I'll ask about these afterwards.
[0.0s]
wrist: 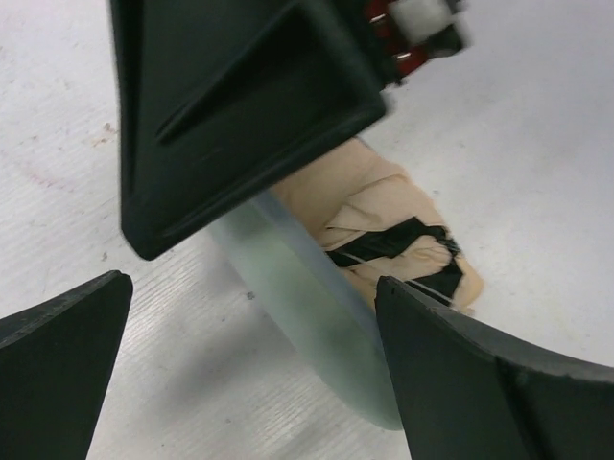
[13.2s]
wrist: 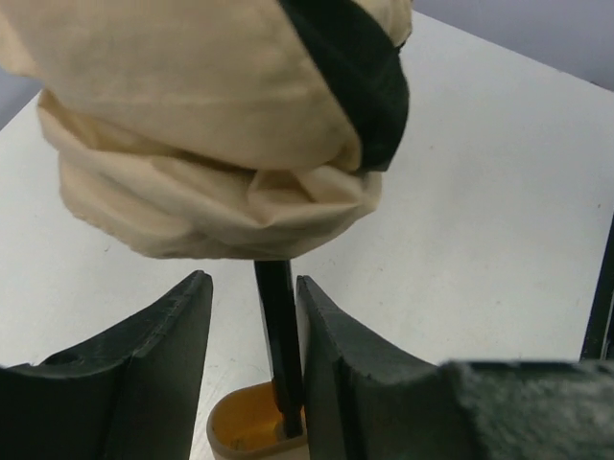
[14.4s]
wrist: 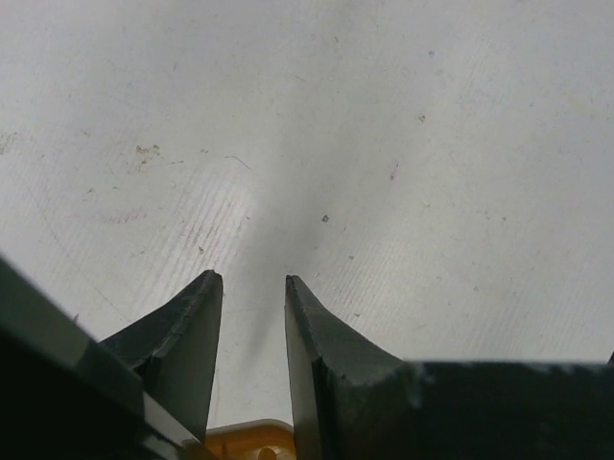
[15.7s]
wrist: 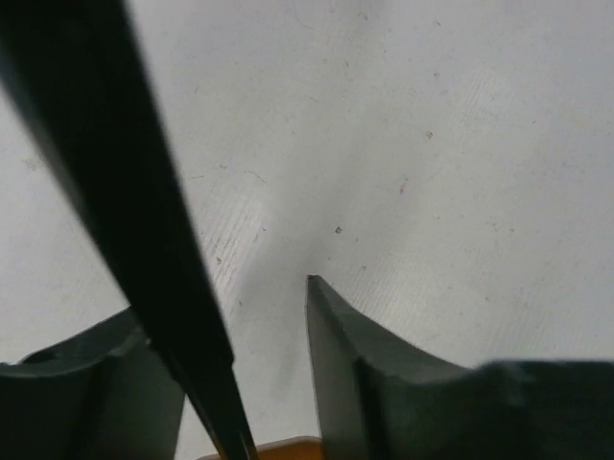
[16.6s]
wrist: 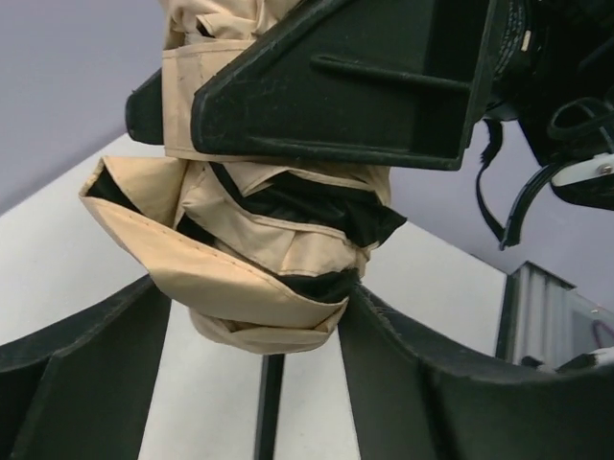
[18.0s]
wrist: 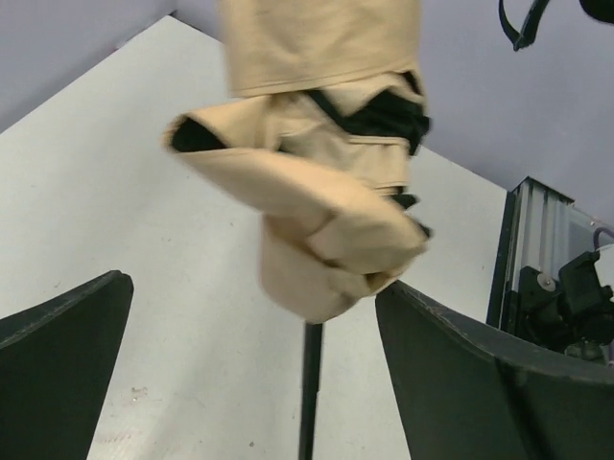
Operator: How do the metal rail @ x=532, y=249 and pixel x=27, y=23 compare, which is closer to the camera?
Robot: pixel x=27, y=23
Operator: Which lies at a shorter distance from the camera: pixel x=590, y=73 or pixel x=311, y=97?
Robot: pixel x=311, y=97
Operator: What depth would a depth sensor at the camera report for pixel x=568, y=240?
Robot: 29.4in
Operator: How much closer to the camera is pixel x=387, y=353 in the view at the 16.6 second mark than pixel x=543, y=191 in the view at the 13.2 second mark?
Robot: 17.8in
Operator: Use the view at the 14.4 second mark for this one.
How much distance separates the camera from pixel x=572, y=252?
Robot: 12.0in
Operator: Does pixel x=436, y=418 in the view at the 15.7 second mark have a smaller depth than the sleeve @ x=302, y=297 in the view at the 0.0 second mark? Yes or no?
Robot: yes
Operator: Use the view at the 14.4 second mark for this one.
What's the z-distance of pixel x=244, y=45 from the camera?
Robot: 10.8in
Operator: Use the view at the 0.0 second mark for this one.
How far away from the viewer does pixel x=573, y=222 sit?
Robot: 11.1in
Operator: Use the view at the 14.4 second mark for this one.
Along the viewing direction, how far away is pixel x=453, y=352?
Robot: 11.7in
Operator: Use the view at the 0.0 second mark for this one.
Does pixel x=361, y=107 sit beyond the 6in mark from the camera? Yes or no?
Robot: no
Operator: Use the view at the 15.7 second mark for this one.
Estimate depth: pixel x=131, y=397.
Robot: 3.0in
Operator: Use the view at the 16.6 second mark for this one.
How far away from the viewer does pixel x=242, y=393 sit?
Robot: 19.2in
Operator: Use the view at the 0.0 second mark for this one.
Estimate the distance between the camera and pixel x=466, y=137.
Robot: 11.1in
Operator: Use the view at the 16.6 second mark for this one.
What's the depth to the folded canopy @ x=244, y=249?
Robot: 4.5in
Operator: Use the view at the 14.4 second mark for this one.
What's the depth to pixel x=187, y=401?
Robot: 3.5in
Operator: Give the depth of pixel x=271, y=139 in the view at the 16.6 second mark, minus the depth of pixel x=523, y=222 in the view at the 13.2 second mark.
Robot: -16.4in
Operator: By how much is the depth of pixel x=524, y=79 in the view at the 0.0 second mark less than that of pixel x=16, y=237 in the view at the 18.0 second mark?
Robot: 6.1in
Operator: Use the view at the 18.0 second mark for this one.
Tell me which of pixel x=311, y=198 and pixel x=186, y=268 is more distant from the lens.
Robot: pixel x=186, y=268
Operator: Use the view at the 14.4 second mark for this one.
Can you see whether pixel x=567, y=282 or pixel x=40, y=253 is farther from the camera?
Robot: pixel x=567, y=282
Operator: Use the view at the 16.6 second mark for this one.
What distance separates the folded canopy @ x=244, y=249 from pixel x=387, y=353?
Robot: 1.9in
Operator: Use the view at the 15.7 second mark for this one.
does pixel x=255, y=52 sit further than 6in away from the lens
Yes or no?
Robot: yes
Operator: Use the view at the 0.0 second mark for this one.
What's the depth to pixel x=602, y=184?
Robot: 11.5in
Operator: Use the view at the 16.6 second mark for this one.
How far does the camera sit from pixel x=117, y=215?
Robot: 4.1in
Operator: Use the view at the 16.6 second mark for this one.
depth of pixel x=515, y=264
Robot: 31.9in
